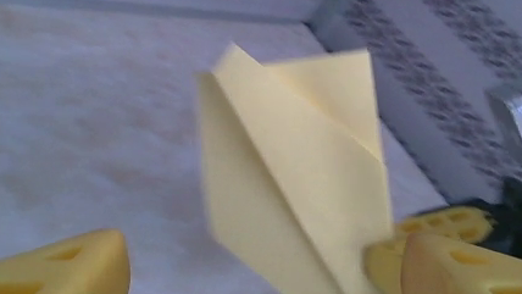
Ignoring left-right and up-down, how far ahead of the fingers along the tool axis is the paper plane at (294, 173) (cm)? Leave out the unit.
13.0
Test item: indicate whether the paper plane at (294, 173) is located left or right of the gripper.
right
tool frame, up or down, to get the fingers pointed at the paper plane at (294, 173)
down
